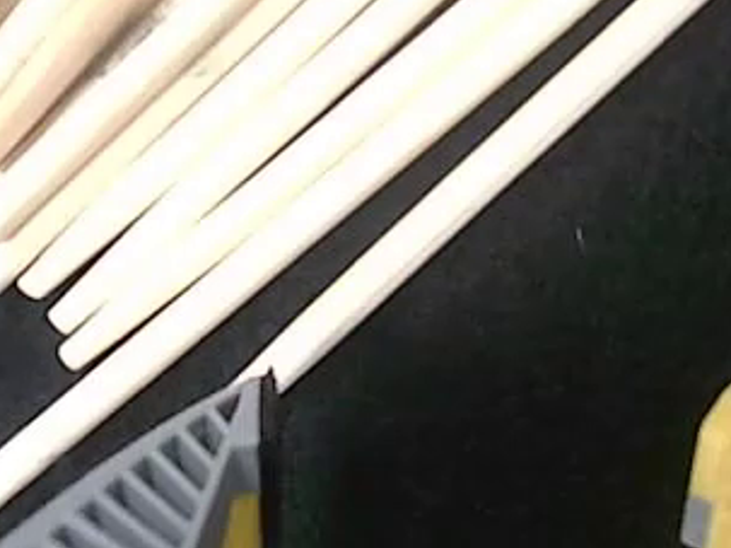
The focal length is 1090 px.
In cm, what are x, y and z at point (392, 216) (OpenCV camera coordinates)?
(0.3, -0.7, 14.0)

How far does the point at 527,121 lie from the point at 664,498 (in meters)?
0.050

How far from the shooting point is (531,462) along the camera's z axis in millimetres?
140

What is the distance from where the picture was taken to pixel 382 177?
0.441ft

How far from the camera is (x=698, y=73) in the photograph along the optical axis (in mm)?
136

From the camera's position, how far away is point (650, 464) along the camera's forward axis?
0.453 feet

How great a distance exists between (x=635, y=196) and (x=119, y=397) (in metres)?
0.070

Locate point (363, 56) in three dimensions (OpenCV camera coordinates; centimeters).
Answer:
(0.0, -2.7, 13.4)

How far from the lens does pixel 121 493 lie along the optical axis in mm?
107

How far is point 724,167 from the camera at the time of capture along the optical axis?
136 mm

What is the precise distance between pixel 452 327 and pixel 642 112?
36 millimetres

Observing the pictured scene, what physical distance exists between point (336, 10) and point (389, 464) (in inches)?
2.26

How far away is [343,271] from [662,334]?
4.0cm

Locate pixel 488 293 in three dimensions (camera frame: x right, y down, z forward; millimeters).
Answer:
(16, 2, 139)

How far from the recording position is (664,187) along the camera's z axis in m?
0.137

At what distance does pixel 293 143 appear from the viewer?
0.450 ft

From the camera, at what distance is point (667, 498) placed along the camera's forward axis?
0.138m

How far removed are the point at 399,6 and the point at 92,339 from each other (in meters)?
0.057

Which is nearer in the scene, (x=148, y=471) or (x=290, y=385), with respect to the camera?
(x=148, y=471)
